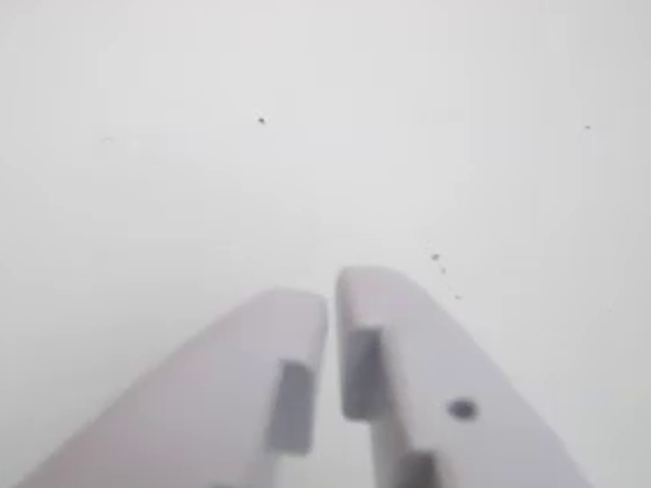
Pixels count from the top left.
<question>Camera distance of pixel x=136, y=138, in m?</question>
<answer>roughly 0.11 metres</answer>
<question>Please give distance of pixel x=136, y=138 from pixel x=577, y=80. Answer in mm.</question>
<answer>roughly 66 millimetres</answer>
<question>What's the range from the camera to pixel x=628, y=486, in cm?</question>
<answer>roughly 12 centimetres</answer>
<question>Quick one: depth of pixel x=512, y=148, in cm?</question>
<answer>roughly 12 centimetres</answer>
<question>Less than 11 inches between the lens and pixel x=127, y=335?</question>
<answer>yes</answer>
